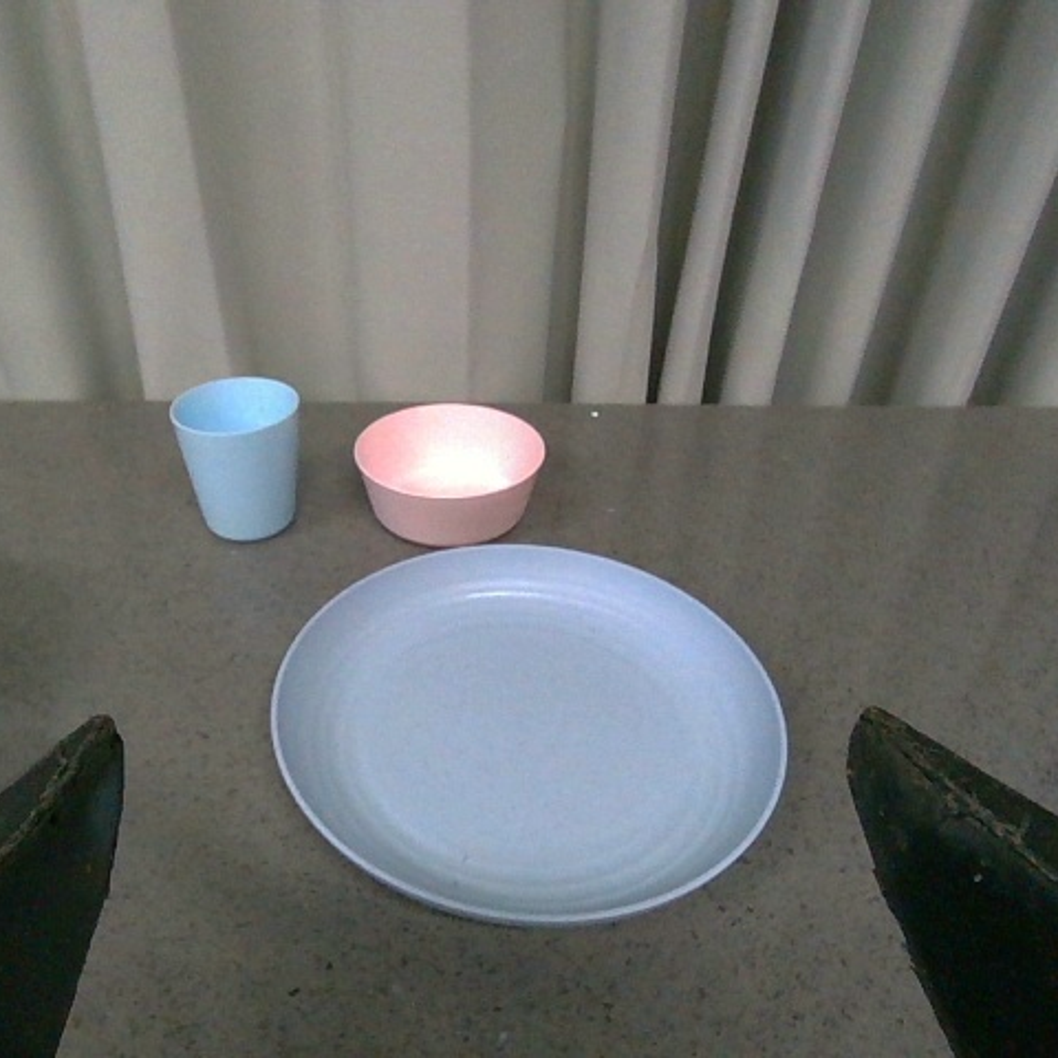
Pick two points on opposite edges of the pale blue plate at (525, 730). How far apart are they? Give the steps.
Physical size ≈ 22.1 cm
Opposite edges: (269, 721), (789, 749)
Size in pixels = √((789 - 269)² + (749 - 721)²) = 521 px
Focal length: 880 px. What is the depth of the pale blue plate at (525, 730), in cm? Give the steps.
Distance from the camera = focal length · physical size / size in pixels = 880 · 22.1 / 521 = 37.3 cm
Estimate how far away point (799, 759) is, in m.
0.396
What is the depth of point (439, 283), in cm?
65.9
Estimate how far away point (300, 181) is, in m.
0.643
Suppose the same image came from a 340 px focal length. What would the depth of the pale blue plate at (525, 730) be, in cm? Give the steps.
Distance from the camera = focal length · physical size / size in pixels = 340 · 22.1 / 521 = 14.4 cm
